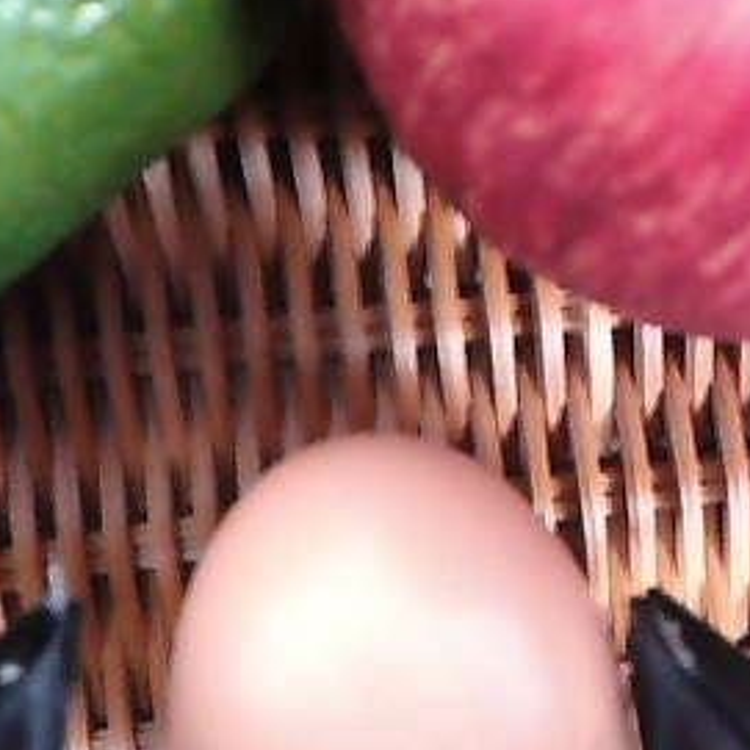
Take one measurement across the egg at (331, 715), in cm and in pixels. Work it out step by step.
Physical size ≈ 4.2 cm
Endpoints: (164, 715), (626, 715)
Apparent size = 626 - 164 = 462 px
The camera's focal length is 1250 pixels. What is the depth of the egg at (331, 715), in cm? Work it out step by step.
Distance from the camera = focal length · physical size / apparent size = 1250 · 4.2 / 462 = 11.4 cm
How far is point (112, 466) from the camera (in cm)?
13.9
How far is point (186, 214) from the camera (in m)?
0.136
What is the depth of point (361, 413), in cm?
13.7
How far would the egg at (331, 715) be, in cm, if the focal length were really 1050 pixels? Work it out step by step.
Distance from the camera = focal length · physical size / apparent size = 1050 · 4.2 / 462 = 9.5 cm
